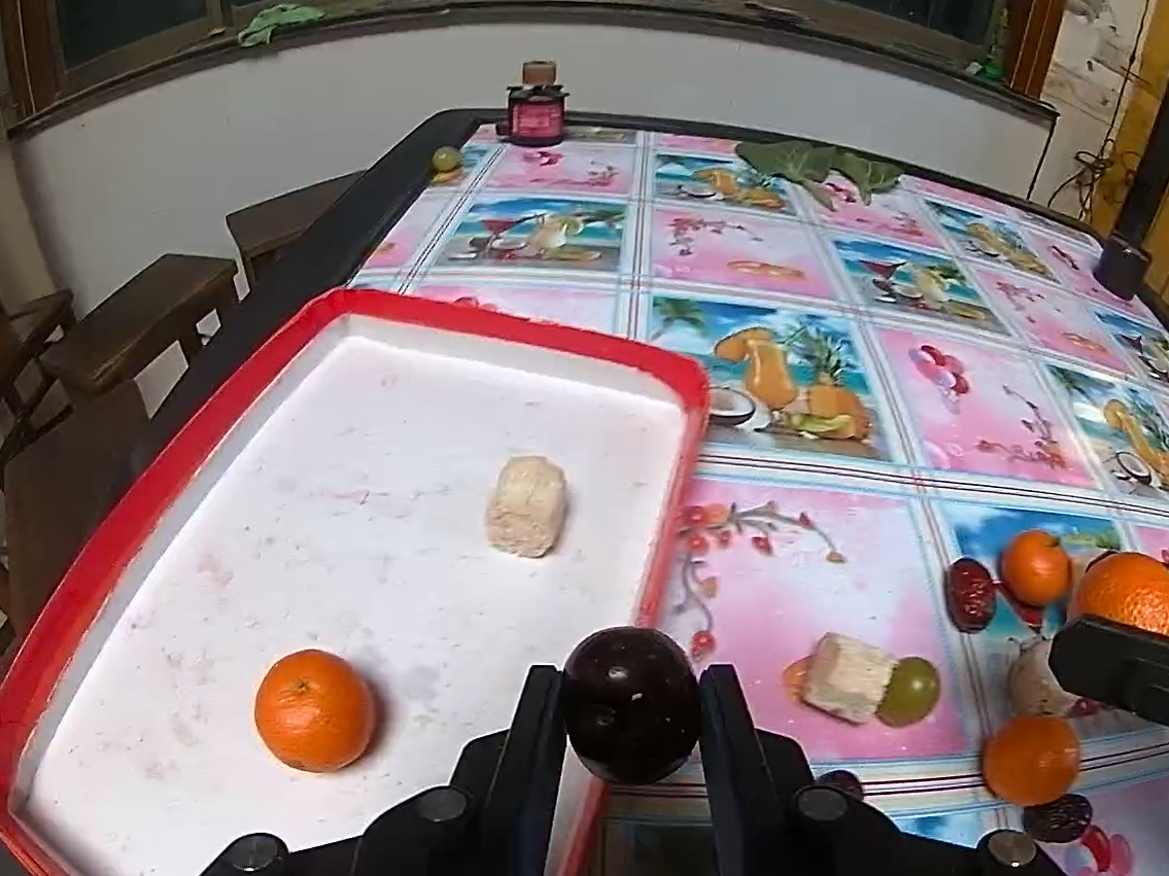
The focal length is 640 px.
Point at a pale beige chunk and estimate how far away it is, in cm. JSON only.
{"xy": [527, 506], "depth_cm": 22.2}
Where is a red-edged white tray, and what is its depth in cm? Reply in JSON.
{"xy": [332, 319], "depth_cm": 30.2}
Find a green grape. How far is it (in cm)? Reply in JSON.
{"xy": [910, 692], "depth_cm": 19.4}
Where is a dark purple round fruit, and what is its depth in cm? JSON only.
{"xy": [630, 705], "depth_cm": 10.8}
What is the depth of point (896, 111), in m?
1.133
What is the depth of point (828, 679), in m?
0.197
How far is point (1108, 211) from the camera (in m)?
1.173
